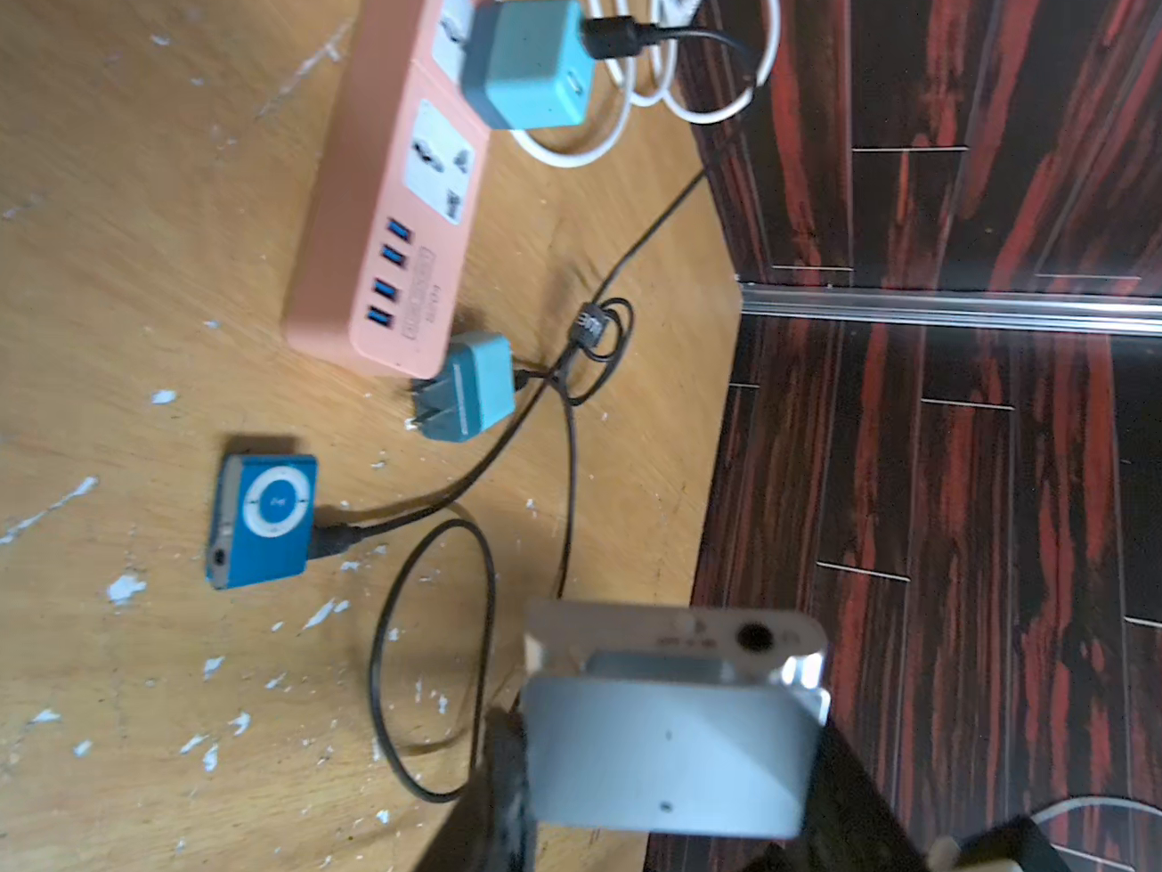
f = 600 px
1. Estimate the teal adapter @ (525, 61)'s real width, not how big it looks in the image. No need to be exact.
About 5 centimeters across.
